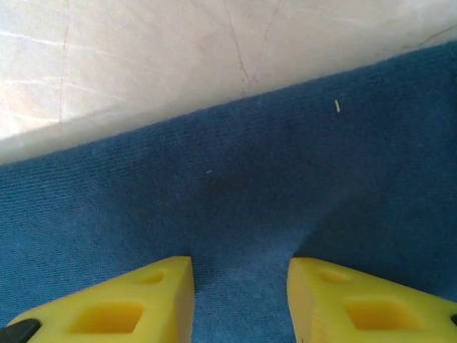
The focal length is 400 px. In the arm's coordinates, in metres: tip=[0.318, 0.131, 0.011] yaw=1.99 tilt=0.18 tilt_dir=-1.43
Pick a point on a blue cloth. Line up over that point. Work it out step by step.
Blue cloth: pixel (424, 187)
Where the gripper would land: (242, 276)
Error right in the image ≈ 0.035 m
Error up in the image ≈ 0.029 m
Image right, in the arm's axes = (cos(yaw), sin(yaw)) = (cos(1.99), sin(1.99)) = (-0.407, 0.913)
Image up, in the arm's axes = (-sin(yaw), cos(yaw)) = (-0.913, -0.407)
Move = error right * image right + error up * image up = 0.035 * (-0.407, 0.913) + 0.029 * (-0.913, -0.407) = (-0.041, 0.020) m
Goal = tip + move = (0.318, 0.131) + (-0.041, 0.020) = (0.277, 0.151) m
Distance to move = sqrt((-0.041)^2 + 0.020^2) = 0.046 m
Lined up already (within 0.02 m)? 0.046 >= 0.02, so no
